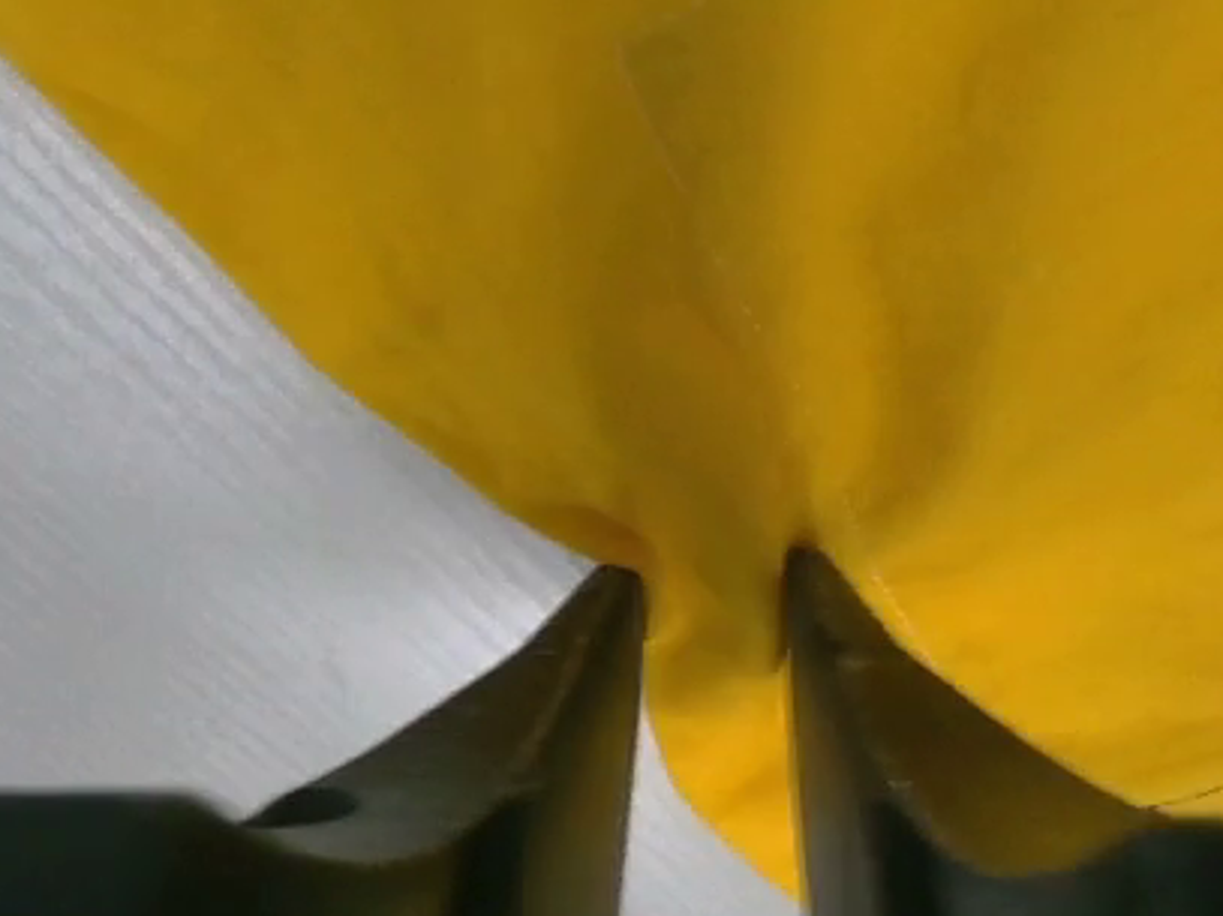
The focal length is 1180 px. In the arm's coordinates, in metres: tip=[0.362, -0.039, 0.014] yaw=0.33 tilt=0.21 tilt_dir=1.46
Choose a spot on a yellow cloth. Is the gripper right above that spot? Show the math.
Yellow cloth: at (1071, 148)
Spot straight below the gripper: (709, 566)
Error right in the image ≈ 0.036 m
Error up in the image ≈ 0.058 m
Image right, in the arm's axes = (cos(yaw), sin(yaw)) = (cos(0.33), sin(0.33)) = (0.946, 0.324)
Image up, in the arm's axes = (-sin(yaw), cos(yaw)) = (-0.324, 0.946)
Move = error right × image right + error up × image up = 0.036 × (0.946, 0.324) + 0.058 × (-0.324, 0.946) = (0.015, 0.067) m
Goal = tip + move = (0.362, -0.039) + (0.015, 0.067) = (0.377, 0.028) m
Length of the move = √(0.015² + 0.067²) = 0.069 m
Lined up (within 0.02 m)? 0.069 ≥ 0.02, so no
